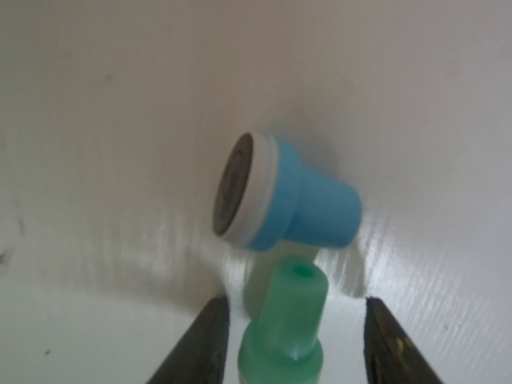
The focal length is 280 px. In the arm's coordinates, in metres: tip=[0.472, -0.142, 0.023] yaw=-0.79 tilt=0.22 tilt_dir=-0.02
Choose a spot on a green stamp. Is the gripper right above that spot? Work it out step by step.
Green stamp: pixel (289, 320)
Going straight down, the gripper lands at: (295, 312)
Error right in the picture ≈ -0.004 m
Error up in the picture ≈ 0.012 m (as if seen from straight overhead; perspective puts the point's pixel below the landing spot)
Picture right, in the arm's axes = (cos(yaw), sin(yaw)) = (cos(-0.79), sin(-0.79)) = (0.704, -0.710)
Picture up, in the arm's axes = (-sin(yaw), cos(yaw)) = (0.710, 0.704)
Move = error right × picture right + error up × picture up = -0.004 × (0.704, -0.710) + 0.012 × (0.710, 0.704) = (0.006, 0.011) m
New position = tip + move = (0.472, -0.142) + (0.006, 0.011) = (0.478, -0.131) m
Distance to move = √(0.006² + 0.011²) = 0.013 m
Lined up (within 0.02 m)? 0.013 < 0.02, so yes
